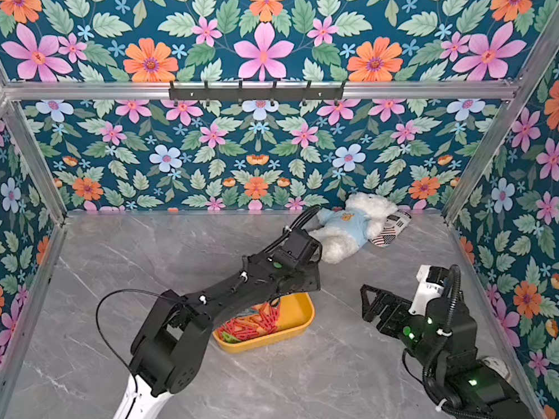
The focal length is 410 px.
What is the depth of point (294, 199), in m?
1.230
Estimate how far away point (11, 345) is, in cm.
101.5
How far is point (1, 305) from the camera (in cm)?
98.9
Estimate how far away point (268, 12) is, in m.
0.829
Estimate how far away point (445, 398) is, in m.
0.570
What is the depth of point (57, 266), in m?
1.116
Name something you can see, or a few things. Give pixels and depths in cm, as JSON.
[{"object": "patterned pouch near bear", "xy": [395, 222], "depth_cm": 115.9}, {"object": "black hook rail", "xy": [180, 92], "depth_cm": 93.4}]
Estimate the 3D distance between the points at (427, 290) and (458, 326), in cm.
13.1
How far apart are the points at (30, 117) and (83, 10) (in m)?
0.316
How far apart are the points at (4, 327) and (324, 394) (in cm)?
77.6
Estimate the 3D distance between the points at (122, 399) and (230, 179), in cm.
71.9
